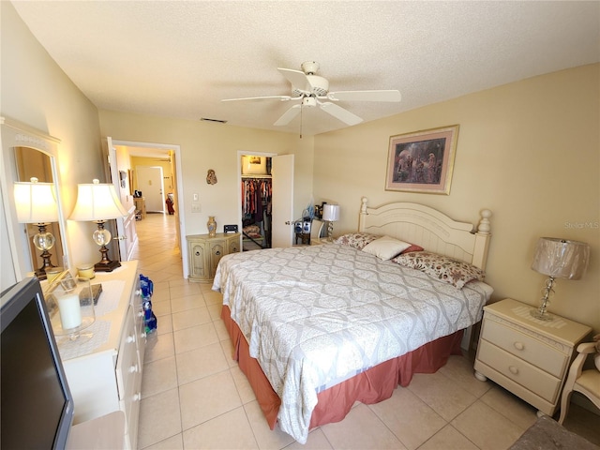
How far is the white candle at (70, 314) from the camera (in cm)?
110.7
